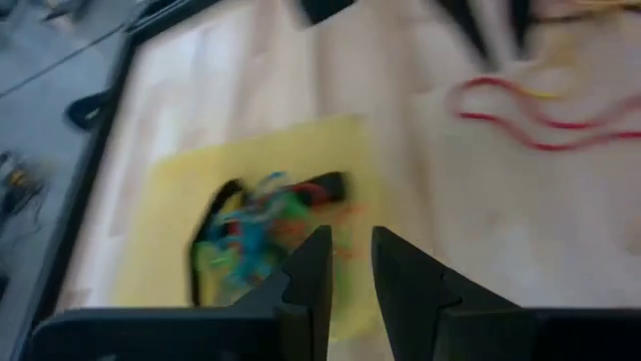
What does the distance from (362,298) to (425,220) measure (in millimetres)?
67

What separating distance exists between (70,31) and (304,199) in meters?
4.18

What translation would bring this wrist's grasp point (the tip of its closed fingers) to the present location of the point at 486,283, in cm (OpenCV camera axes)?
(8.5, 3.9, 7.8)

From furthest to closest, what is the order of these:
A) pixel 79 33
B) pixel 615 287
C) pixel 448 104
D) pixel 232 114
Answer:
pixel 79 33 → pixel 232 114 → pixel 448 104 → pixel 615 287

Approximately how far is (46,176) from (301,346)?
2970 mm

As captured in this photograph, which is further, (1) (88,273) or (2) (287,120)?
(1) (88,273)

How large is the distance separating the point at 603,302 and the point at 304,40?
12.75 inches

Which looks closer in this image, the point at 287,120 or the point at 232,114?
the point at 287,120

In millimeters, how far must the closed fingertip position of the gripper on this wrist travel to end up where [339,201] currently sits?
134

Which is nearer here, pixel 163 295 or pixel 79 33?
pixel 163 295

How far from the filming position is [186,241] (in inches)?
11.47

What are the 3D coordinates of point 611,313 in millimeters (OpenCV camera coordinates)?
(31, 14, 35)

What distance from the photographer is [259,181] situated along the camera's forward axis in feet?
0.89

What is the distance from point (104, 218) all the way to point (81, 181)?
72mm

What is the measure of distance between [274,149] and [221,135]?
0.263 ft

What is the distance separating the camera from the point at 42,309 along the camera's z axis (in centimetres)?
33.9

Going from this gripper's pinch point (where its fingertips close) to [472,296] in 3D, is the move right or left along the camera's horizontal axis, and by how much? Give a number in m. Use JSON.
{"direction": "right", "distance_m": 0.018}

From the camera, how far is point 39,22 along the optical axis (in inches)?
143.62

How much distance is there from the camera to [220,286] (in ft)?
0.82

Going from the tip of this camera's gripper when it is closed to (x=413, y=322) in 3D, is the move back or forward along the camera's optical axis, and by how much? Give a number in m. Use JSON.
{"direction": "back", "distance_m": 0.041}

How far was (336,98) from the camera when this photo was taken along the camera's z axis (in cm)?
29.5

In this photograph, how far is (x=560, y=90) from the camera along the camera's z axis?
0.21 meters

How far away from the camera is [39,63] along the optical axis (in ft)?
10.54

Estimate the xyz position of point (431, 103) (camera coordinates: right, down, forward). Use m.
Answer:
(0.084, -0.062, 0.251)

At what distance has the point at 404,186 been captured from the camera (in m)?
0.23

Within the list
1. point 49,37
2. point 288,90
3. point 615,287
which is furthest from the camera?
point 49,37

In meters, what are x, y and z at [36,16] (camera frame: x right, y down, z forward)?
(-3.336, -1.938, 3.741)
